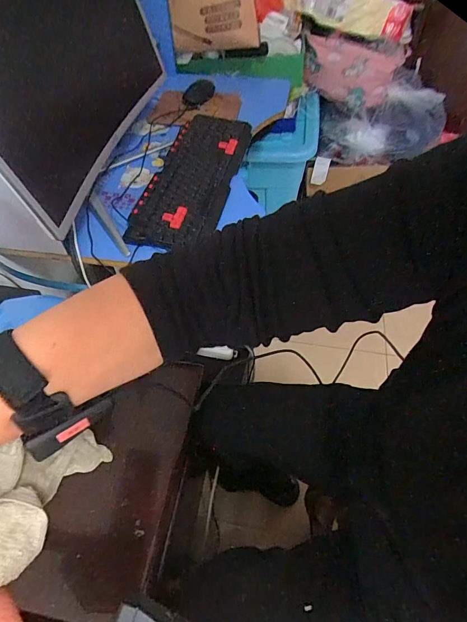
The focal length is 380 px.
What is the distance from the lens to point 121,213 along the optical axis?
27.52 inches

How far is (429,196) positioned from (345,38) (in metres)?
1.41

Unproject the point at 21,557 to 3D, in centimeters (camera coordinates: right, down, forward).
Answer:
(-16.0, 18.6, 28.5)

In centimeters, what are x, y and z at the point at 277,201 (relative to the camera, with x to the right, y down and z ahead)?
(15.6, -38.9, 134.5)

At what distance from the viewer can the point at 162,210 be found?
69.7 cm

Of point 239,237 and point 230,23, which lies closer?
point 239,237

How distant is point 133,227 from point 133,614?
0.55m

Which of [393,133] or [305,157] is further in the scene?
[393,133]

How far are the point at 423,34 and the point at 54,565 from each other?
1.97 m

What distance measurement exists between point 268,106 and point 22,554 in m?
1.19

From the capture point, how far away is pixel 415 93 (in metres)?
1.46

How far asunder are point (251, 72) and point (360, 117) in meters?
0.51

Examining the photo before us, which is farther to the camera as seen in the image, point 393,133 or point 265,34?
point 393,133

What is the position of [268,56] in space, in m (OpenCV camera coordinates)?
(0.107, -0.783, 1.162)

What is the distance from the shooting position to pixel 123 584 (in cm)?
54.9

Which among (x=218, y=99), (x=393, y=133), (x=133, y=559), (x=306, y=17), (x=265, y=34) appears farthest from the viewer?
(x=393, y=133)

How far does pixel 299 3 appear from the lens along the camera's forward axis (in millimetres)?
1270

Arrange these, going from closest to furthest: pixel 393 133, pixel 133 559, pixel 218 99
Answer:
1. pixel 133 559
2. pixel 218 99
3. pixel 393 133

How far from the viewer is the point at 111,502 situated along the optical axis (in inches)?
23.48

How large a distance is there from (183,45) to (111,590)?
1212 mm

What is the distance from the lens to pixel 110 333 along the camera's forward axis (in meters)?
0.24

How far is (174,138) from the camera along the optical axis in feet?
2.78

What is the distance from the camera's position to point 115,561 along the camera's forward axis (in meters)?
0.56
